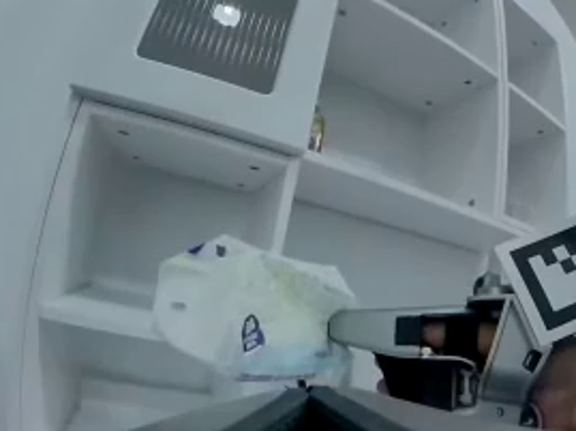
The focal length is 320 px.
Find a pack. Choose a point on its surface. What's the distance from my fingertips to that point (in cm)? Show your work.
Where the fingertips would meet: at (321, 369), depth ≈ 11.0 cm
Pack: at (238, 307), depth ≈ 20.3 cm
Ahead = object depth − fingertip depth = 20.3 − 11.0 = 9.3 cm
Right of the fingertips ≈ -4.7 cm
Down from the fingertips ≈ 0.3 cm
Distance = √(ahead² + right² + down²) = √(9.3² + (-4.7)² + 0.3²) = 10.4 cm
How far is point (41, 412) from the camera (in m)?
0.311
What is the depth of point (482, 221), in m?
0.552
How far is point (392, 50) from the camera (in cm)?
59.5
